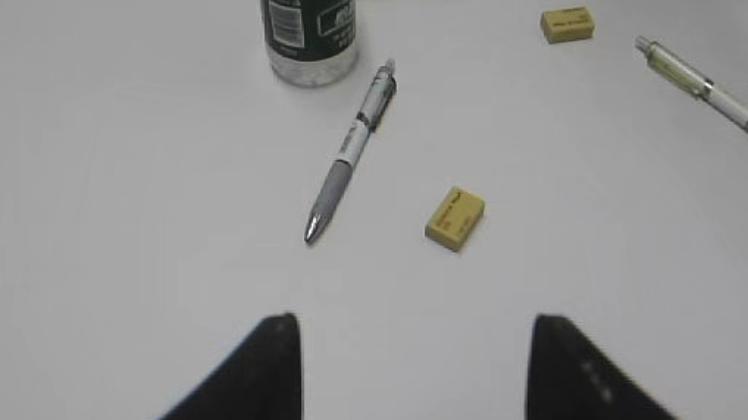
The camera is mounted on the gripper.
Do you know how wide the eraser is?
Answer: 0.023 m
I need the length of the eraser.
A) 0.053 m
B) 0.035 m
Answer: B
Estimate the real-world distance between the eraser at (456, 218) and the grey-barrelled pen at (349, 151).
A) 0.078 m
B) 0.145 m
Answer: A
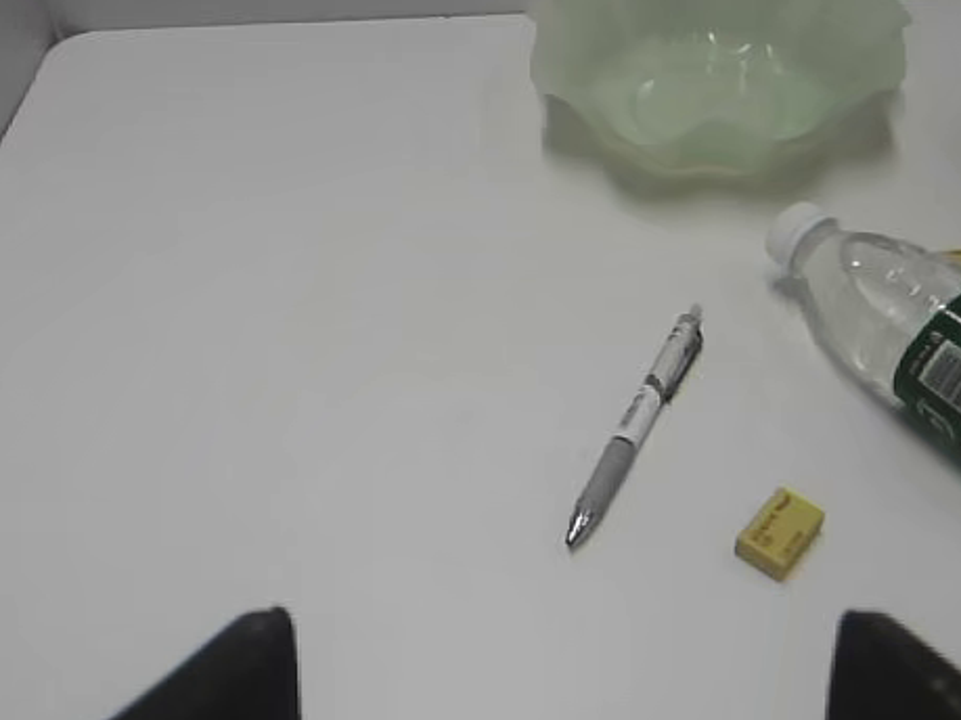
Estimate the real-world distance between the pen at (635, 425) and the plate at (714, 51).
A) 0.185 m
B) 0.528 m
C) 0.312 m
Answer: C
